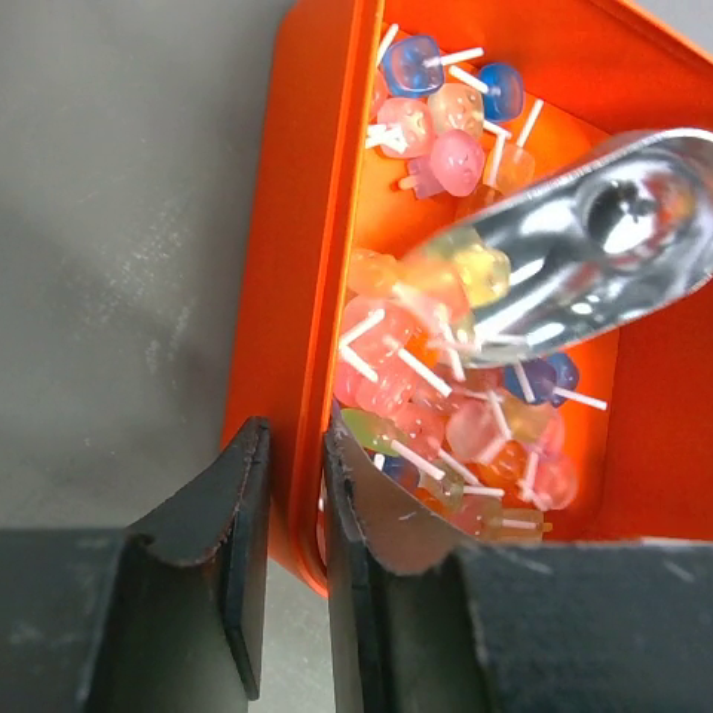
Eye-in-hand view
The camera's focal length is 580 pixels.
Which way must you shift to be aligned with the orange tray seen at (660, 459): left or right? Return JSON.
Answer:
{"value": "right"}
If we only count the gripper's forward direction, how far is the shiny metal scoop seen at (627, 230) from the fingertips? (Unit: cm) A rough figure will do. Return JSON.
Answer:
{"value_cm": 6}
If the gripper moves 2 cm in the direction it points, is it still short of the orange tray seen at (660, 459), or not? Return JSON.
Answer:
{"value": true}
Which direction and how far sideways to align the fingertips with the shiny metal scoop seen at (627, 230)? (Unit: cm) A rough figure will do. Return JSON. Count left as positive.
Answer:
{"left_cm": -10}
